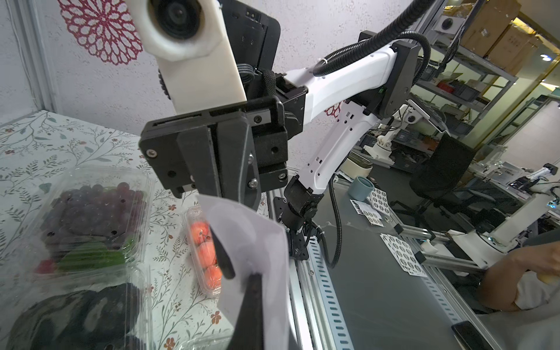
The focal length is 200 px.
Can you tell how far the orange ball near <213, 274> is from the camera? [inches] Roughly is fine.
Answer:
13 inches.
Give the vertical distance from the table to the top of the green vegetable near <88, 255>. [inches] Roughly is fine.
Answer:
3 inches.
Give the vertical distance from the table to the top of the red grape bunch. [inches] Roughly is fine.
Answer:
3 inches.
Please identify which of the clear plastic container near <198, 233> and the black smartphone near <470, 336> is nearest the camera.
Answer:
The clear plastic container.
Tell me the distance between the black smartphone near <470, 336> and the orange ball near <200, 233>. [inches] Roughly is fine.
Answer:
27 inches.
